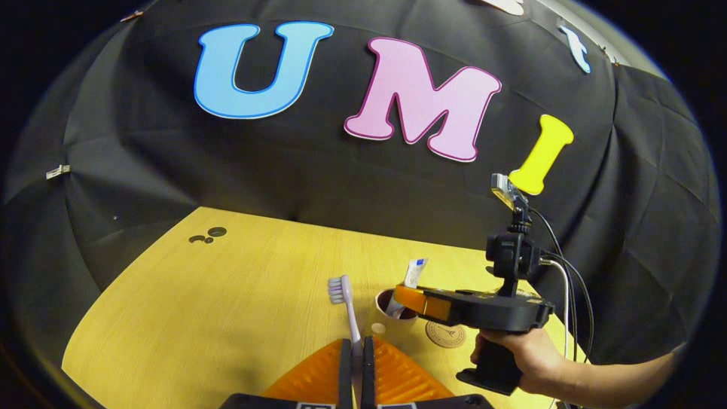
Compute the depth difference, the coaster at x=445, y=333 minus the worktop at x=218, y=312.
7.4 cm
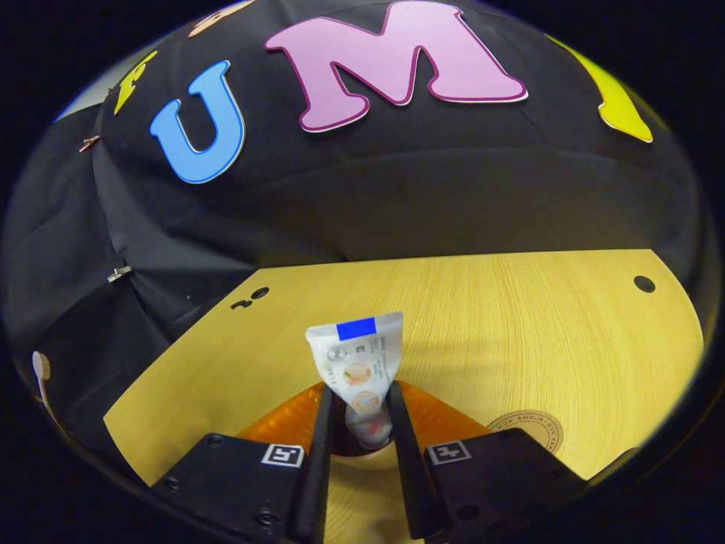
Compute the depth difference, point x=535, y=220 minus the toothpaste at x=359, y=363.
22.2 cm
